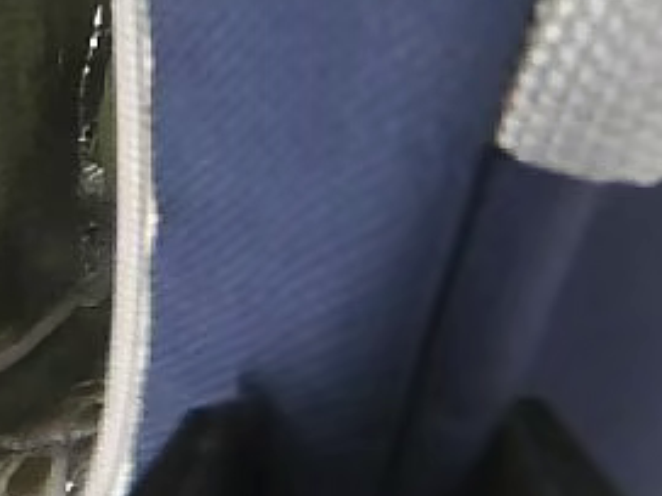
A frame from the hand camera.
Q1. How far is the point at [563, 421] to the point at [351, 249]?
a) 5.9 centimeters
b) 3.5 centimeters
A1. b) 3.5 centimeters

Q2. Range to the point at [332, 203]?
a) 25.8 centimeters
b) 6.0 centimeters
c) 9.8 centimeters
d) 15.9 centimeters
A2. c) 9.8 centimeters

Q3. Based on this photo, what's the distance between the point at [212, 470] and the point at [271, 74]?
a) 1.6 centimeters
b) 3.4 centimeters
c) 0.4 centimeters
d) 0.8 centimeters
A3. b) 3.4 centimeters

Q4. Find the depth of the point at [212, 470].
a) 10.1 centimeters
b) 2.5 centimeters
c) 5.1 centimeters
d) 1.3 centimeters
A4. a) 10.1 centimeters

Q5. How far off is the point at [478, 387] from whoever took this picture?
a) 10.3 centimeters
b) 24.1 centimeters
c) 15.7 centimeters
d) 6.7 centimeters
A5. a) 10.3 centimeters

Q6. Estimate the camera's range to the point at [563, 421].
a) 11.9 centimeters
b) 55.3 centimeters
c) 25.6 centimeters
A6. a) 11.9 centimeters

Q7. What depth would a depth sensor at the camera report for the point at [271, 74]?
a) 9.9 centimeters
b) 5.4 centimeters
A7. a) 9.9 centimeters

